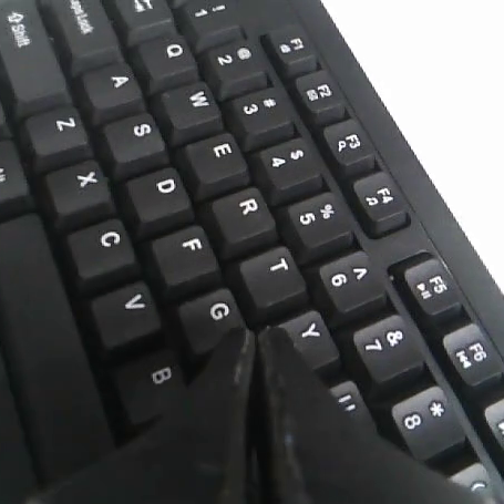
what is distance of the black keyboard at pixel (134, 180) to the camera
Reply in plain English.
Roughly 14.9 cm from the viewpoint.
In the wrist camera's image, what's the vertical gap between the black keyboard and the gripper's pointing direction? Reply in plain English.
Looks like 3.8 cm up.
Where does the black keyboard sit, left or right, with respect to the gripper? Reply in plain English.
The black keyboard? left.
